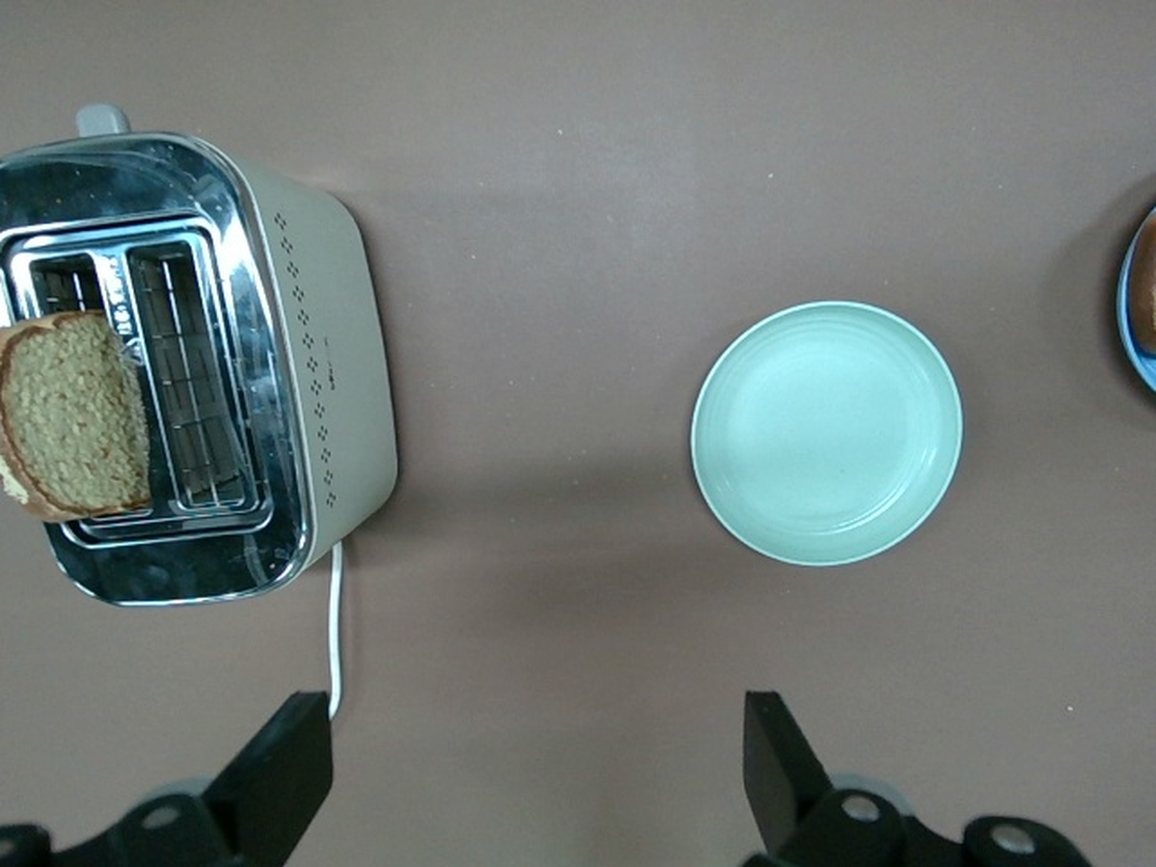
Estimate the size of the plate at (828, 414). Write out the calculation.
Physical size ≈ 19.8 cm
Opposite edges: (692, 433), (961, 433)
Size in pixels = 961 - 692 = 269 px
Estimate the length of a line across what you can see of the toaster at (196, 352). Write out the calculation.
Physical size ≈ 24.2 cm
Opposite edges: (150, 134), (248, 595)
Size in pixels = √((248 - 150)² + (595 - 134)²) = 471 px
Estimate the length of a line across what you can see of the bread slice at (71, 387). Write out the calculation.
Physical size ≈ 10.5 cm
Opposite edges: (69, 313), (75, 517)
Size in pixels = √((75 - 69)² + (517 - 313)²) = 204 px
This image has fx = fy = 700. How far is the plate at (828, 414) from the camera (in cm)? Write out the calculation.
Distance = focal length · physical size / size in pixels = 700 · 19.8 / 269 = 51.5 cm
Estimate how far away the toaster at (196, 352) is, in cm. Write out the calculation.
Distance = focal length · physical size / size in pixels = 700 · 24.2 / 471 = 36.0 cm
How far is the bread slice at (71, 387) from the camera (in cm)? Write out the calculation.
Distance = focal length · physical size / size in pixels = 700 · 10.5 / 204 = 36.0 cm
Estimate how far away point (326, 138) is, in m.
0.514
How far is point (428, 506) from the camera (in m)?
0.562
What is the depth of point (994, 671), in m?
0.569
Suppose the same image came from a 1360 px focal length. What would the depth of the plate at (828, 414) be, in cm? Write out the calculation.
Distance = focal length · physical size / size in pixels = 1360 · 19.8 / 269 = 100.1 cm
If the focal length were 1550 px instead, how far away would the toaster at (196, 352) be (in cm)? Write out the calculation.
Distance = focal length · physical size / size in pixels = 1550 · 24.2 / 471 = 79.6 cm
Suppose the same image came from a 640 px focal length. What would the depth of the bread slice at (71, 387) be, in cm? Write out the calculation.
Distance = focal length · physical size / size in pixels = 640 · 10.5 / 204 = 32.9 cm
